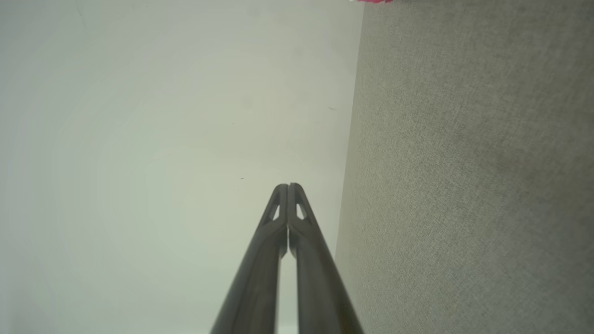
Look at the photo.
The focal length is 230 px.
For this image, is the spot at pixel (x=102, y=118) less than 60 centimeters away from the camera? yes
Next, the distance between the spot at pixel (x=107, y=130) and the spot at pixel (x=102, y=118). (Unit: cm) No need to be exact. Approximately 2 centimeters.
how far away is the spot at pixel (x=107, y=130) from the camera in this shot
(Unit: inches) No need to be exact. The camera is 15 inches from the spot at pixel (x=107, y=130).
